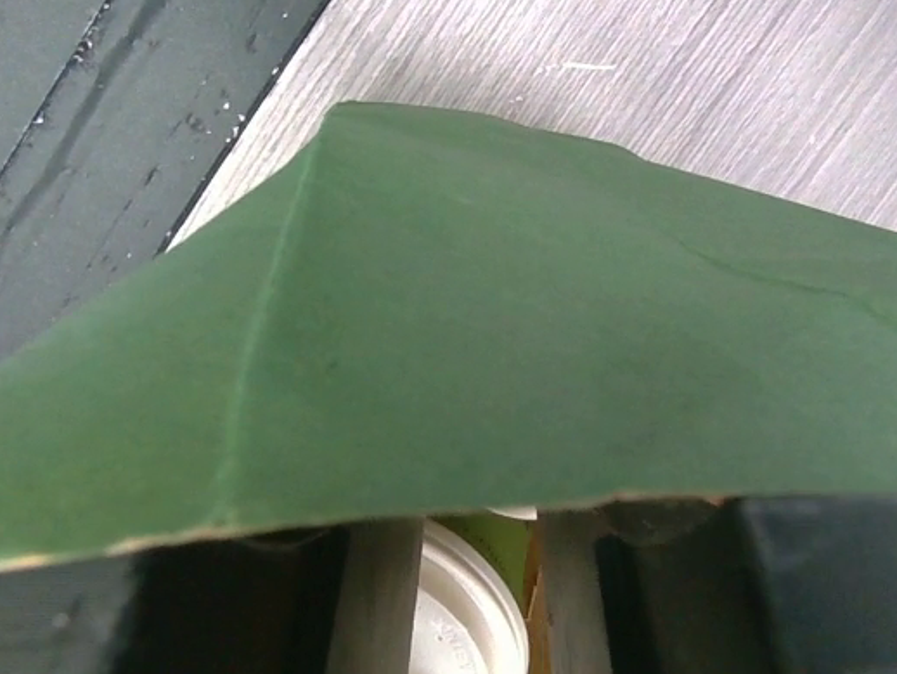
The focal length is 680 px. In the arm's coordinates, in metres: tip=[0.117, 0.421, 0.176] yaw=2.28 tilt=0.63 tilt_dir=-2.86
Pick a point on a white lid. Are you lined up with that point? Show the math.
White lid: at (471, 652)
Spot straight below the gripper: (380, 247)
Error right in the picture ≈ 0.002 m
Error up in the picture ≈ -0.086 m
Picture right, in the arm's axes = (cos(yaw), sin(yaw)) = (cos(2.28), sin(2.28)) = (-0.651, 0.759)
Picture up, in the arm's axes = (-sin(yaw), cos(yaw)) = (-0.759, -0.651)
Move = error right * picture right + error up * picture up = 0.002 * (-0.651, 0.759) + (-0.086) * (-0.759, -0.651) = (0.064, 0.058) m
Goal = tip + move = (0.117, 0.421) + (0.064, 0.058) = (0.181, 0.479) m
Distance to move = sqrt(0.064^2 + 0.058^2) = 0.086 m
Lined up (within 0.02 m)? 0.086 >= 0.02, so no
